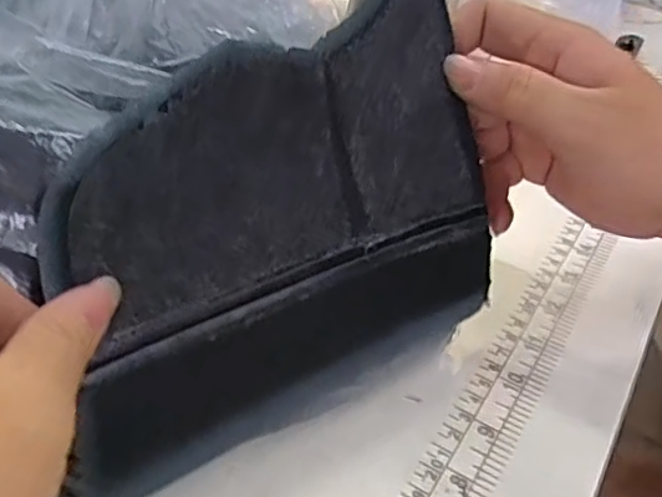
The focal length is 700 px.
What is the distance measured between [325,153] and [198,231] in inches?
2.01

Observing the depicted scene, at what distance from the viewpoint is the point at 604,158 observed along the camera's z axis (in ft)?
0.798

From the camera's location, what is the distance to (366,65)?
0.811 feet

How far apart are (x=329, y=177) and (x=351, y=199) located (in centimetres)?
1.2

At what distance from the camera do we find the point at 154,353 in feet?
0.667

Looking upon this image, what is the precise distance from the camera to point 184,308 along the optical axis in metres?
0.209

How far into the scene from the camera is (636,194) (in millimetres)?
256

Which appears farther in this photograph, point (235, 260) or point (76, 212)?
point (235, 260)

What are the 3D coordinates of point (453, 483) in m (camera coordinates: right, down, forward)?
(0.043, 0.083, 0.254)

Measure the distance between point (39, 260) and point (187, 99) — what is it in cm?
6.6

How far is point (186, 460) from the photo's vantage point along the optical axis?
0.695 ft

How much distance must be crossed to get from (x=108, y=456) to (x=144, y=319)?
0.039m

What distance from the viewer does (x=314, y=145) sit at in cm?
23.2

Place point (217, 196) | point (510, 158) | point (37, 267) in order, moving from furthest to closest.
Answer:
point (510, 158) > point (217, 196) > point (37, 267)

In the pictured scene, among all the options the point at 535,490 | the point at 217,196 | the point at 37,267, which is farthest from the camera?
the point at 535,490

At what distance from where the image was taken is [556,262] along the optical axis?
0.352 m

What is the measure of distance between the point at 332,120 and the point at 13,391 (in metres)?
0.137

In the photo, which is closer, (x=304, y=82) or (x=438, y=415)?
(x=304, y=82)

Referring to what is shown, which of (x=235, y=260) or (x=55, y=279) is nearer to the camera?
(x=55, y=279)

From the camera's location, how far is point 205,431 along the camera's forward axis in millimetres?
215

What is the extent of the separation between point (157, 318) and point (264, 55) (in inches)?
3.53

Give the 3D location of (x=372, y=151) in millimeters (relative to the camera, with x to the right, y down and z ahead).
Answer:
(14, -34, 245)

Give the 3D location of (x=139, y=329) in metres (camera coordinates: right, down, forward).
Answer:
(-0.055, 0.023, 0.202)
